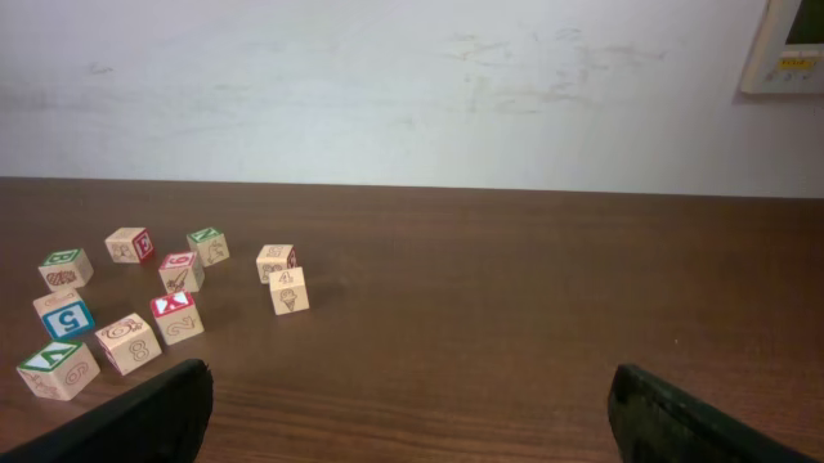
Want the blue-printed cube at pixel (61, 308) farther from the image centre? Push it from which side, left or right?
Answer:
right
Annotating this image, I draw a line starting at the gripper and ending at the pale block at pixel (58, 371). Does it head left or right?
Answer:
left
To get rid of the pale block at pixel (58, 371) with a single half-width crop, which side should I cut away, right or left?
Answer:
left
